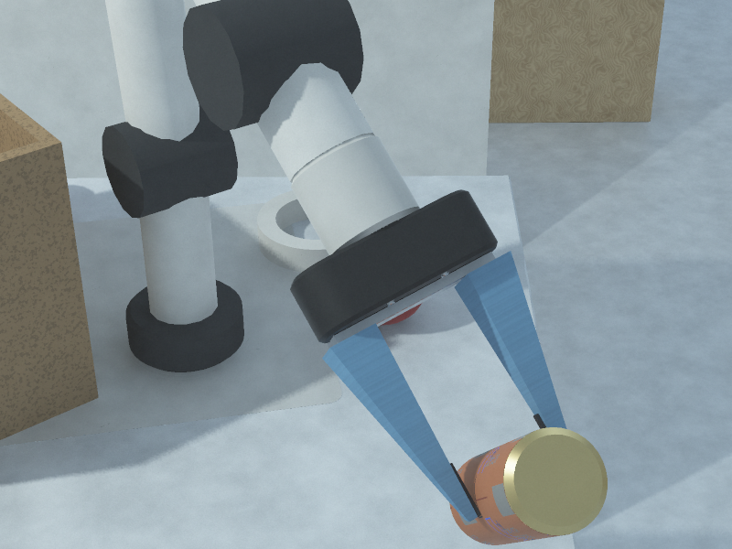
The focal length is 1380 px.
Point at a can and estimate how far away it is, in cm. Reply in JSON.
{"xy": [533, 488], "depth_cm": 67.2}
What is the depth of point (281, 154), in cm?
75.4
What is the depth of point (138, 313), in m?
1.085
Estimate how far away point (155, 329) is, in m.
1.067
